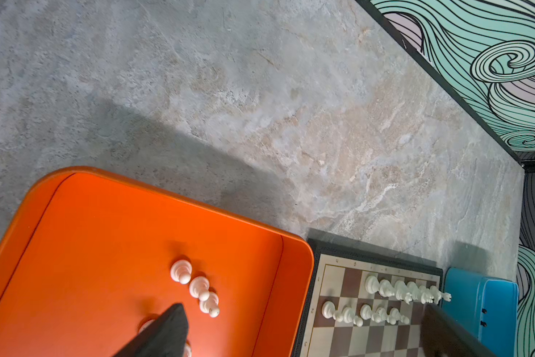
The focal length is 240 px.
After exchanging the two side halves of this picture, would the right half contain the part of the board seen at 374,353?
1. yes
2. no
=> 2. no
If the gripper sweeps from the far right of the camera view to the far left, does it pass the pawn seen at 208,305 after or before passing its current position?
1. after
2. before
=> 1. after
